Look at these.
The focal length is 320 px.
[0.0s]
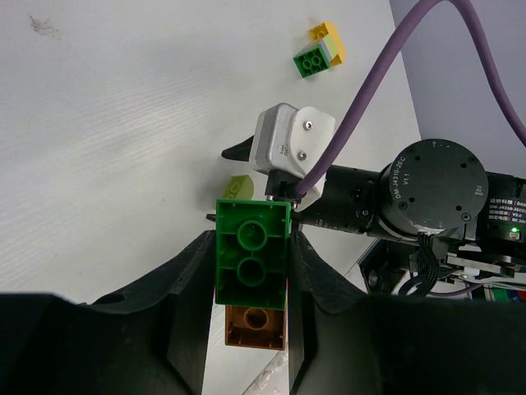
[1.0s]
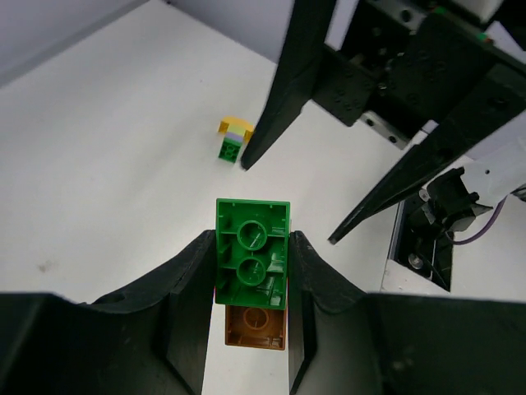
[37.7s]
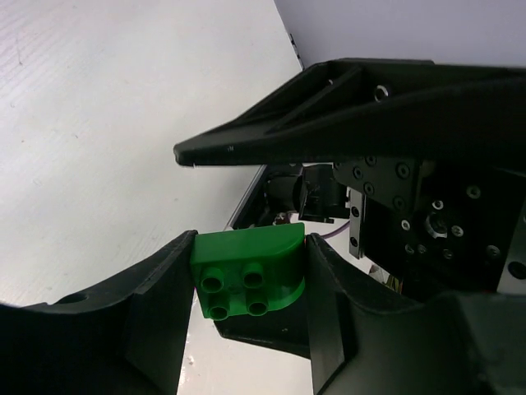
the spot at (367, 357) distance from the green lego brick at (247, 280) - 0.068 m
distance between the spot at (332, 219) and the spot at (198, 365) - 0.268 m
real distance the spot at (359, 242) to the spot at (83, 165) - 0.259 m
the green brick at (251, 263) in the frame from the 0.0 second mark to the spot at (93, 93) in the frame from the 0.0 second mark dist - 0.239 m
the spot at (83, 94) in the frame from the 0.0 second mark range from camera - 0.281 m
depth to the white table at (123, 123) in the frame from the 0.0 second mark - 0.303 m
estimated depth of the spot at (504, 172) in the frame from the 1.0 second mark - 0.435 m
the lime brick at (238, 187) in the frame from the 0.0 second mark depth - 0.362 m
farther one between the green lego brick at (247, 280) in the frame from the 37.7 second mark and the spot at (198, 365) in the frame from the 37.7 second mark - the spot at (198, 365) in the frame from the 37.7 second mark
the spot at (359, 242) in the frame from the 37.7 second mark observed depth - 0.177 m
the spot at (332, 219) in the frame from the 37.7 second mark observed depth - 0.444 m
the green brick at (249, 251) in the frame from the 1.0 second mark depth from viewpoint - 0.141 m
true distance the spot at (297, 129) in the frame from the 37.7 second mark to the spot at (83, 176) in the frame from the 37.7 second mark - 0.265 m
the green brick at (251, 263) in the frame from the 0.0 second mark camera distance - 0.142 m
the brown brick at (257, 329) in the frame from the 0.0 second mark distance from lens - 0.152 m
